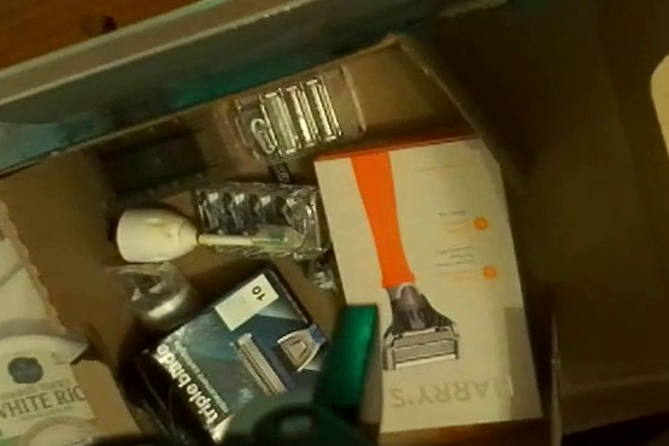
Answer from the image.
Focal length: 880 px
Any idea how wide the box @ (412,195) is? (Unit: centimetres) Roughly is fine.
11 cm
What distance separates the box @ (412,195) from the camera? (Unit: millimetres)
523 mm
